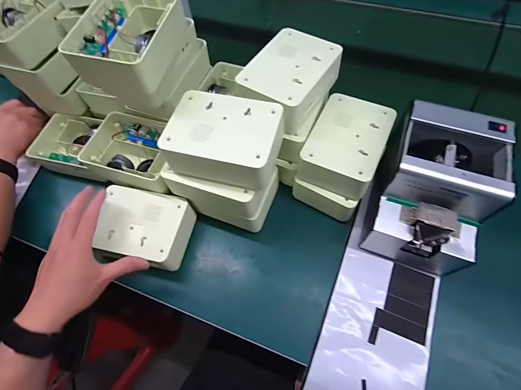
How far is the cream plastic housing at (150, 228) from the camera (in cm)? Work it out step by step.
Edges: (98, 217), (190, 237)
Actual span ≈ 14.5 cm
Apparent span = √((190 - 98)² + (237 - 217)²) = 94 px
Focal length ≈ 280 px
Depth = focal length · actual span / apparent span = 280 · 14.5 / 94 = 43.2 cm
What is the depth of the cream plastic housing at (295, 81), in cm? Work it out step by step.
Edges: (342, 47), (284, 121)
Actual span ≈ 14.0 cm
Apparent span = √((342 - 284)² + (121 - 47)²) = 94 px
Depth = focal length · actual span / apparent span = 280 · 14.0 / 94 = 41.7 cm
